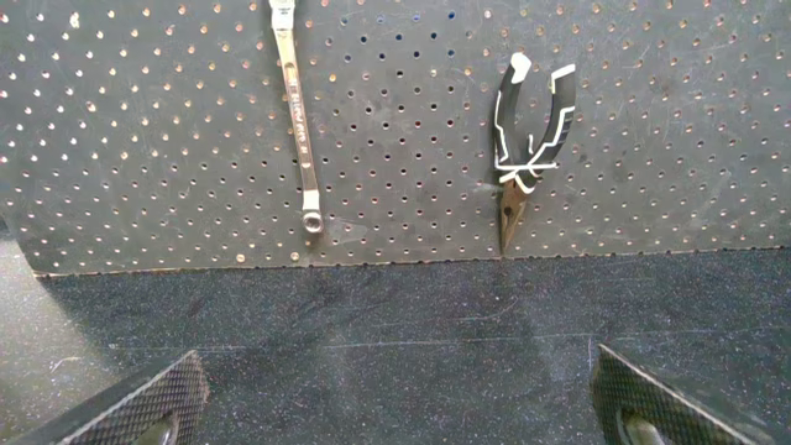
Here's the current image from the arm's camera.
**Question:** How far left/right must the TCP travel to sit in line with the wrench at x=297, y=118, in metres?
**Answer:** 0.085 to the left

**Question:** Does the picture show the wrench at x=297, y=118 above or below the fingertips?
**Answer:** above

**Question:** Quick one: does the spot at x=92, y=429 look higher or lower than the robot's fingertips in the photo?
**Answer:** lower

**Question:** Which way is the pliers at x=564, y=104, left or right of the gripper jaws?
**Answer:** right

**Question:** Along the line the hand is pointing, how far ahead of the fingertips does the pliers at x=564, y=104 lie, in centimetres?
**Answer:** 21.7

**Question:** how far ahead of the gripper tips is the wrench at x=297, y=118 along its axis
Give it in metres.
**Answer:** 0.236

